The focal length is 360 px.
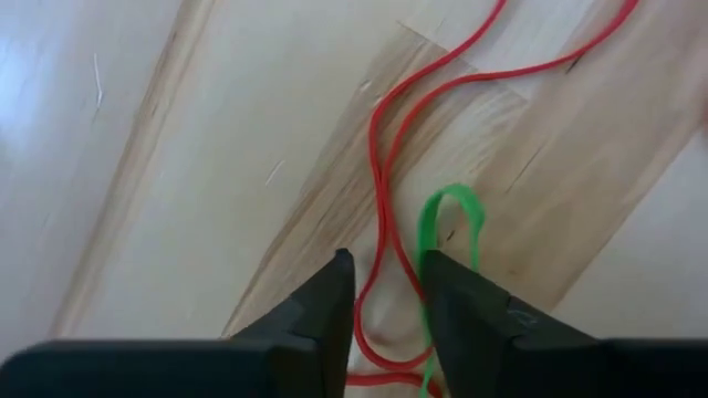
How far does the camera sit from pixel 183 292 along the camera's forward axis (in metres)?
0.124

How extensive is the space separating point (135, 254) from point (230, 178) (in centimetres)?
4.5

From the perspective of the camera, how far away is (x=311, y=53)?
4.09 inches

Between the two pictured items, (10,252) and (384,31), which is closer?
(384,31)

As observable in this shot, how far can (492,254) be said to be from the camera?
11.1 cm

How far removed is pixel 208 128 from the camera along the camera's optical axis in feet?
0.364

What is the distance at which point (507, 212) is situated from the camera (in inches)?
4.26

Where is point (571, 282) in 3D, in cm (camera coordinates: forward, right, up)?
(11.1, 6.7, -2.5)

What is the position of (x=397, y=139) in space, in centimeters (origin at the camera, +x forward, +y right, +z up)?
(10.7, 1.2, 1.9)

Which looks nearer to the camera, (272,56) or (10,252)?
(272,56)

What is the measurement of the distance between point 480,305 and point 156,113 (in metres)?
0.108

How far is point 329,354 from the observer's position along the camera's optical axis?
0.064 metres

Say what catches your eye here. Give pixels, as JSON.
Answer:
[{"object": "red band", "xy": [381, 199]}]

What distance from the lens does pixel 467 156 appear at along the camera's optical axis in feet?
0.347

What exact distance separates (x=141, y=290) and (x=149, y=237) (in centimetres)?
2.0

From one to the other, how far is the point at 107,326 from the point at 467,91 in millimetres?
147

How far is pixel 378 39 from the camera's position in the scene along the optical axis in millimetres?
101
